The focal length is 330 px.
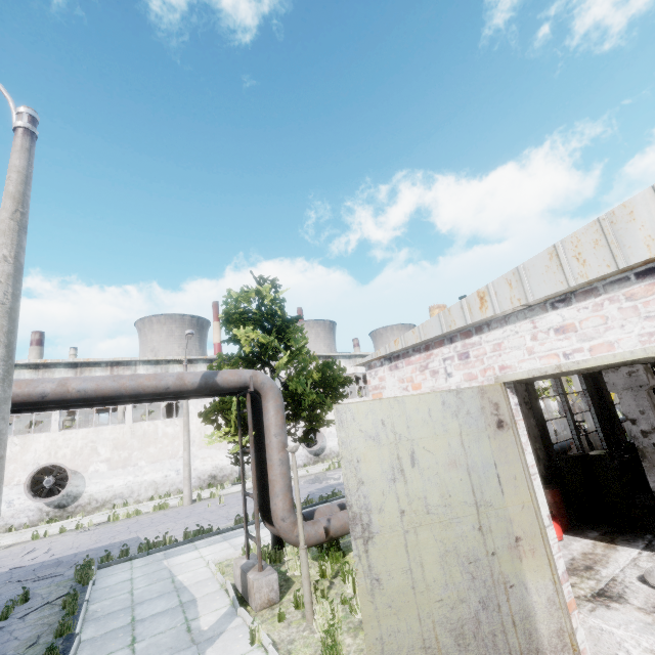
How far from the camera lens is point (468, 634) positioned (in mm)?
4152

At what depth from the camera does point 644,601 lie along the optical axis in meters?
5.57

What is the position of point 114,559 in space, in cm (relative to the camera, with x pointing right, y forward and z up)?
(-751, 1152, -816)

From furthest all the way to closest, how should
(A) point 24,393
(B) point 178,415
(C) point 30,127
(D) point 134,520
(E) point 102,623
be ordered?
(B) point 178,415, (D) point 134,520, (E) point 102,623, (A) point 24,393, (C) point 30,127

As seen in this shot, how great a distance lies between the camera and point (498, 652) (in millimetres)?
4152

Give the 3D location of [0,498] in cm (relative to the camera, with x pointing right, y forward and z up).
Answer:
(-372, 373, -195)

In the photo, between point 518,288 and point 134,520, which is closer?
point 518,288

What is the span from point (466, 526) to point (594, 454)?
7.27m

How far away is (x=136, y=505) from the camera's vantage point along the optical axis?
847 inches

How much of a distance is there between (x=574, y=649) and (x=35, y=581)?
14724 mm

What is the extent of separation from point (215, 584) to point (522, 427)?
28.7 ft

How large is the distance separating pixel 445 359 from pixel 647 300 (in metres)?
3.00

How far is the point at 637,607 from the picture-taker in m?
5.45

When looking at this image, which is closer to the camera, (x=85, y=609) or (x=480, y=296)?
(x=480, y=296)

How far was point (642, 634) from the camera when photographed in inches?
192

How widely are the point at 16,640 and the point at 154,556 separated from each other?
4.44 metres

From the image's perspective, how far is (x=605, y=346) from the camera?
4.16 metres

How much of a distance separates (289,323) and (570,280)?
27.4 feet

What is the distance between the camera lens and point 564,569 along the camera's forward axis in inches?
186

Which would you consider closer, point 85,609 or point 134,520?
point 85,609

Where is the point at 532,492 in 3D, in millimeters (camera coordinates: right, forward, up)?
(3020, 4820, -2433)

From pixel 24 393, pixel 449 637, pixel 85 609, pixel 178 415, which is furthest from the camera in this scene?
pixel 178 415

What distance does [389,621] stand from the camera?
13.3ft
